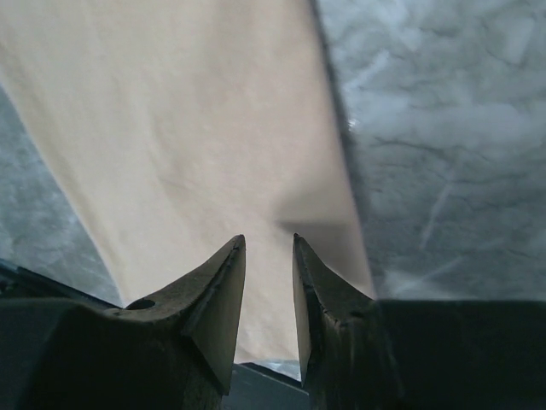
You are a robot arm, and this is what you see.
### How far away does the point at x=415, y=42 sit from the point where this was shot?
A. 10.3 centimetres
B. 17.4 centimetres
A

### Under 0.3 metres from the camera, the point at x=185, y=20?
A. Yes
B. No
A

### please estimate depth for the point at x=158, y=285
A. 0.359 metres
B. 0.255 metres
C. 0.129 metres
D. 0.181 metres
B

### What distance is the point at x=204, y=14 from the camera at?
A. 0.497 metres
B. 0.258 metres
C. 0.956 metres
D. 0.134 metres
D

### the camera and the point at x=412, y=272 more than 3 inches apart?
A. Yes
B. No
A

